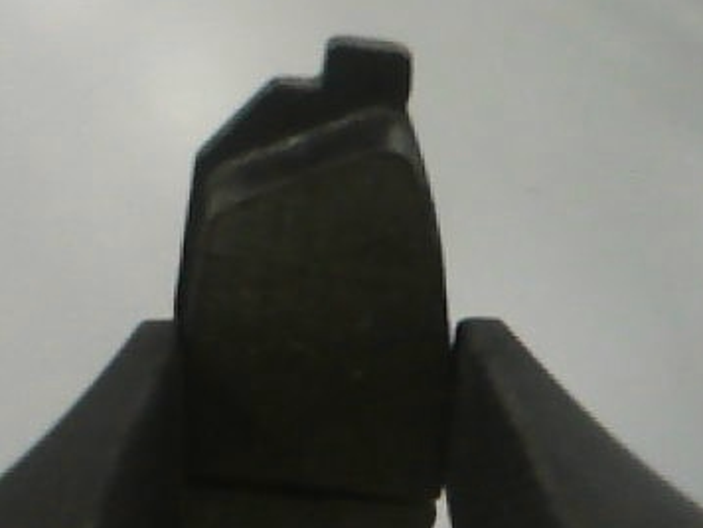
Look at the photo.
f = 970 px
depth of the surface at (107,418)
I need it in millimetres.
The camera is 97 mm from the surface at (107,418).
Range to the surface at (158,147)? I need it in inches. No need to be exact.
Maybe 60 in.
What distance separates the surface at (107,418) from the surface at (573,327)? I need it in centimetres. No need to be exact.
My estimate is 136 cm.
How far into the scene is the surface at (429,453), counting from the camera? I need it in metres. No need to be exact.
About 0.12 m.
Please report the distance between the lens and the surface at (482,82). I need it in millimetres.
It's roughly 1744 mm from the lens.
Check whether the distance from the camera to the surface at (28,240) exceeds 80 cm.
Yes.
